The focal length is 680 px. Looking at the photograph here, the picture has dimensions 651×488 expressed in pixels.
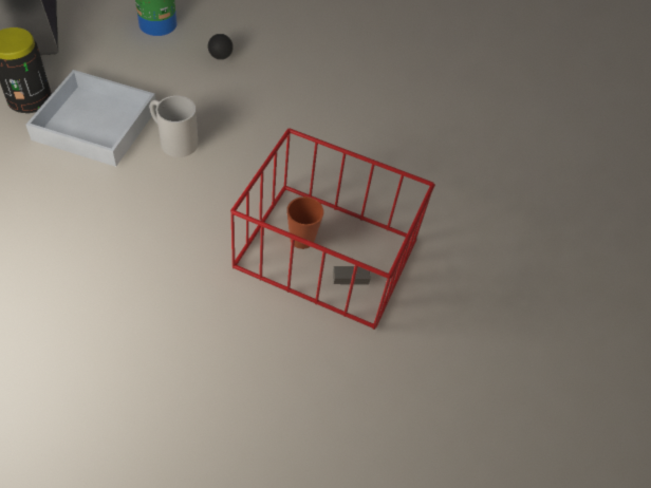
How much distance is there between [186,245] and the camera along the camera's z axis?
1.225 meters

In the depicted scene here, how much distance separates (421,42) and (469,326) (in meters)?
0.775

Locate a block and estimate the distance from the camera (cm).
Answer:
(346, 274), 119.8 cm

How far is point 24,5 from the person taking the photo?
4.389 feet

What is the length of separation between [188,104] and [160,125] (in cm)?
7.2

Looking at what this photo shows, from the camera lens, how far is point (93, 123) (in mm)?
1381

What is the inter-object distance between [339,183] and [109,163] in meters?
0.456

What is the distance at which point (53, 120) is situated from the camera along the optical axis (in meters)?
1.374

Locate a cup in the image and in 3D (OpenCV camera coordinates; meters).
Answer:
(304, 214), at (-0.037, -0.053, 1.240)

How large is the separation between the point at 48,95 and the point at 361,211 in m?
0.692

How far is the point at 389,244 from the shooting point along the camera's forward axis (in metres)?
1.270

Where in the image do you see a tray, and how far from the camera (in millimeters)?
(92, 117), 1389 millimeters

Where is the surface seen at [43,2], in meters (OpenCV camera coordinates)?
(-0.663, -0.569, 1.586)

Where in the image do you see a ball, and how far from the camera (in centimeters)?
(220, 47), 149.4 centimeters

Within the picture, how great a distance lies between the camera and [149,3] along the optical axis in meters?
1.500

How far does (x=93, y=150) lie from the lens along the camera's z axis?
1.303 meters

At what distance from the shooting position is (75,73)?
141.0 centimetres

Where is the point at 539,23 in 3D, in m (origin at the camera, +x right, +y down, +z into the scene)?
(0.535, -0.552, 1.729)
